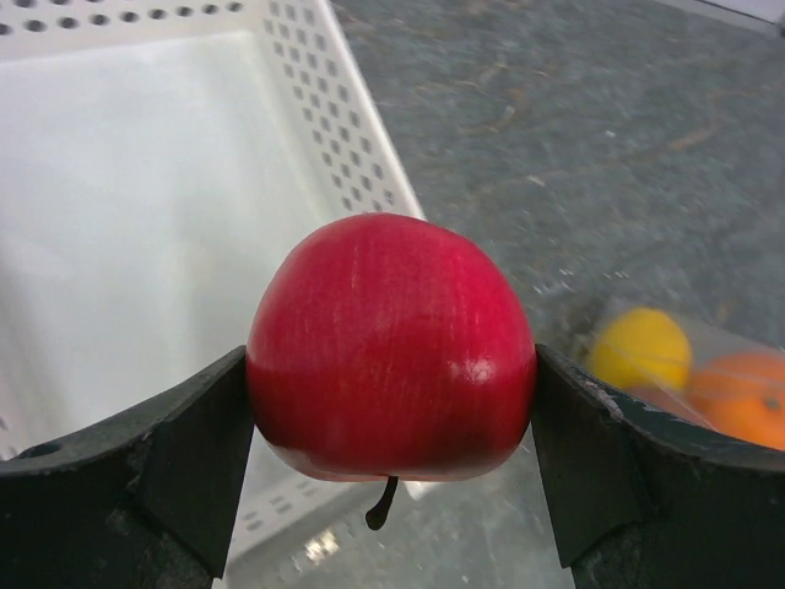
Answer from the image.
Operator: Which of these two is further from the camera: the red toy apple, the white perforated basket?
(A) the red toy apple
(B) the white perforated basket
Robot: (B) the white perforated basket
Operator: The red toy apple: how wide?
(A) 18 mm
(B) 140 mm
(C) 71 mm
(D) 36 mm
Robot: (C) 71 mm
